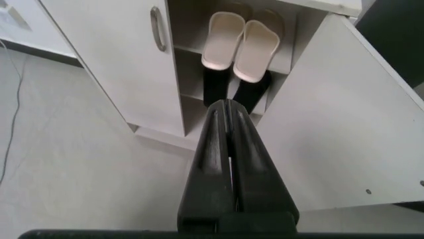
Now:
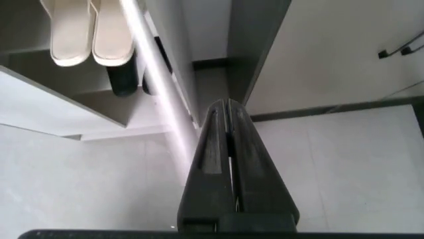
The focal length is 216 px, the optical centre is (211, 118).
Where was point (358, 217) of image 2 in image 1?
out of view
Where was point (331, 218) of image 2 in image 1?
out of view
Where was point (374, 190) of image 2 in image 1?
out of view
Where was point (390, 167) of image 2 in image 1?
out of view
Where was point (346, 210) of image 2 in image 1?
out of view
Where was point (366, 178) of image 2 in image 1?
out of view
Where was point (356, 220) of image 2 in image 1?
out of view
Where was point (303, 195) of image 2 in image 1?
out of view
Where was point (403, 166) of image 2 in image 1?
out of view
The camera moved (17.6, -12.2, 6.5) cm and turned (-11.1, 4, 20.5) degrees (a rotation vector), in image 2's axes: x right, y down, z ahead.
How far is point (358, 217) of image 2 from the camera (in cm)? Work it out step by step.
In image 1: out of view, so can't triangulate
Depth ≈ 92.4 cm
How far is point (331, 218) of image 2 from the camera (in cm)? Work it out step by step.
In image 1: out of view, so can't triangulate
Depth ≈ 91.0 cm
